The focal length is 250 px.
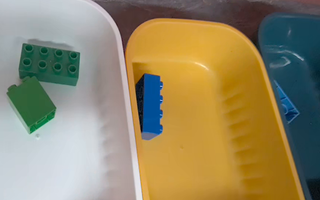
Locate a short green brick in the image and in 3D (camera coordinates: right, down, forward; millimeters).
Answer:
(30, 103), at (-122, 3, 213)

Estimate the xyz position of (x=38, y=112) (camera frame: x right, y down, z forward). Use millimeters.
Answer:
(-114, 12, 214)

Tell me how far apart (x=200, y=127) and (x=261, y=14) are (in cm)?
23.0

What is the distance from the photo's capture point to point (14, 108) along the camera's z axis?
211 millimetres

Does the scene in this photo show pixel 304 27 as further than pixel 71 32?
Yes

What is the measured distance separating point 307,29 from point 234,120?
0.534 feet

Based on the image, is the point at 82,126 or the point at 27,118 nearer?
the point at 27,118

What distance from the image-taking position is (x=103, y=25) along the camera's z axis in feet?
0.814

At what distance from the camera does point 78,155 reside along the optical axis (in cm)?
25.0

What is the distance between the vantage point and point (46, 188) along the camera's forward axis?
8.90 inches

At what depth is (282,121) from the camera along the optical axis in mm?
299

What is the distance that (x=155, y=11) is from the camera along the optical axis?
36.4 cm

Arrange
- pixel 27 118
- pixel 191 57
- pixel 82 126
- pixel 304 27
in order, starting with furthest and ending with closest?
pixel 304 27
pixel 191 57
pixel 82 126
pixel 27 118

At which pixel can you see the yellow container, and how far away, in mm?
(184, 25), 292 mm

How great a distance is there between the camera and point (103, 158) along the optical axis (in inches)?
9.96

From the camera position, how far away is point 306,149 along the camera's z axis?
1.292 ft

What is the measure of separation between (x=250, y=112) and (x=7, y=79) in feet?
0.909

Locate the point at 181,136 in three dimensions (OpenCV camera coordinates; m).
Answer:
(0.023, 0.041, 0.315)

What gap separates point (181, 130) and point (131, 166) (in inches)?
4.66

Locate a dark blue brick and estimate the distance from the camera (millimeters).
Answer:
[150, 105], 272 millimeters

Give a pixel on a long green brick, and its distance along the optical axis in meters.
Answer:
[49, 63], 0.246 meters
